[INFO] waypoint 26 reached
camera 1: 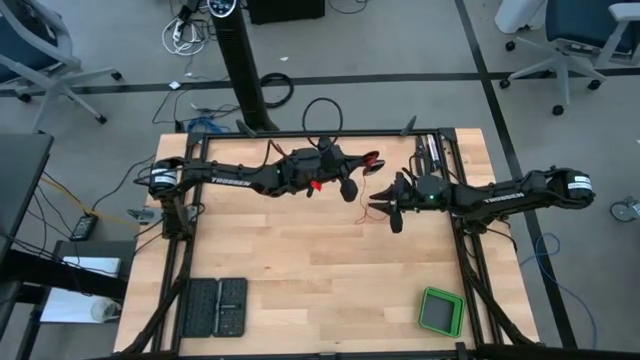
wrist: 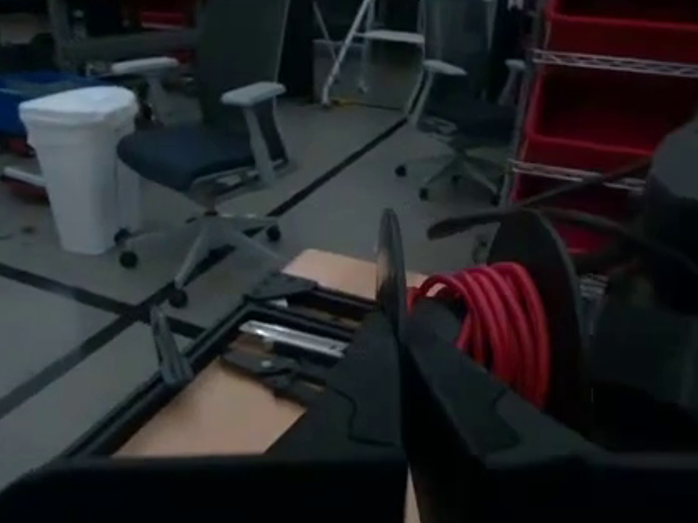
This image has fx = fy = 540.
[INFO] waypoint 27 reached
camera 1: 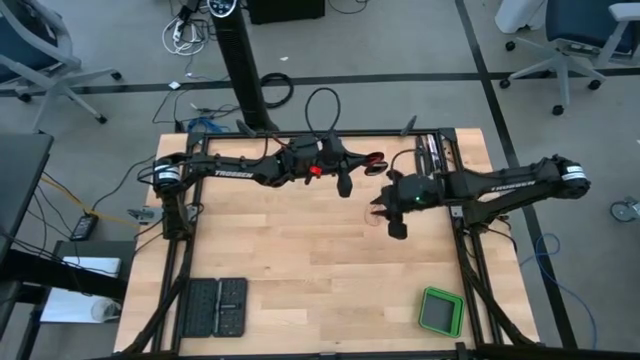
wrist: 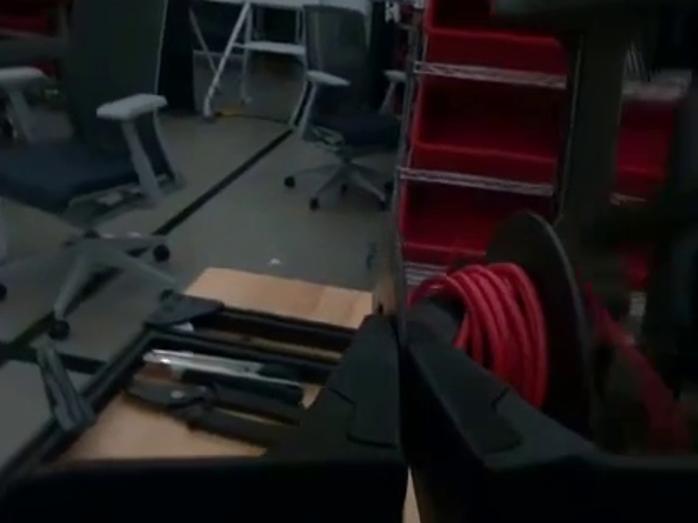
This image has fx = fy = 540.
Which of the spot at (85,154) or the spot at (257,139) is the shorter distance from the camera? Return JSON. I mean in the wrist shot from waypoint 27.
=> {"result": "spot at (85,154)"}
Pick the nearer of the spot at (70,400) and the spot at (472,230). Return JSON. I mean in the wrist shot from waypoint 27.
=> {"result": "spot at (70,400)"}
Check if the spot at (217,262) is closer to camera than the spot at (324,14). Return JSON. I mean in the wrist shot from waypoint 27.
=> {"result": true}
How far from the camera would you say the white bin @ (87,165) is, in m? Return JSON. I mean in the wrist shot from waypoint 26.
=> {"result_m": 2.05}
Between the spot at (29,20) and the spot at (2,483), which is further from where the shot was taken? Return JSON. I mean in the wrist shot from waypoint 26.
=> {"result": "spot at (29,20)"}
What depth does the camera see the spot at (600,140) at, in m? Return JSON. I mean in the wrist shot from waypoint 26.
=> {"result_m": 1.60}
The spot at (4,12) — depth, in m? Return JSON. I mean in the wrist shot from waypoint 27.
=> {"result_m": 3.28}
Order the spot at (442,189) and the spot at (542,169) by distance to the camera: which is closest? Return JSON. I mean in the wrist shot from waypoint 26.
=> {"result": "spot at (542,169)"}
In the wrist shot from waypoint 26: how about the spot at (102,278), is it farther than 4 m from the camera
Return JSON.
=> {"result": false}
